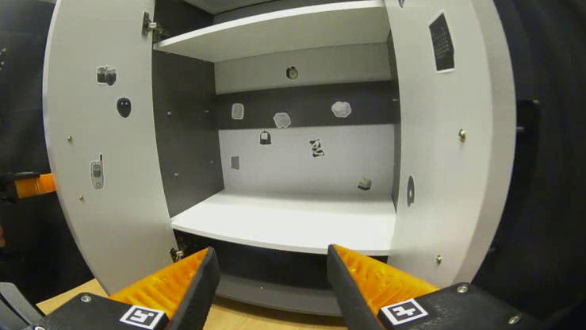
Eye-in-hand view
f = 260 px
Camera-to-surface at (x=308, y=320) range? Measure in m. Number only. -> 0.570
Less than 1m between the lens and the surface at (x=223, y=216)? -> yes
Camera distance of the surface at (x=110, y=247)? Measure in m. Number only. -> 0.398
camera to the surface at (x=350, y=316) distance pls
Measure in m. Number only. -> 0.096
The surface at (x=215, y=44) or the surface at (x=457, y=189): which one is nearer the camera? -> surface at (x=457, y=189)
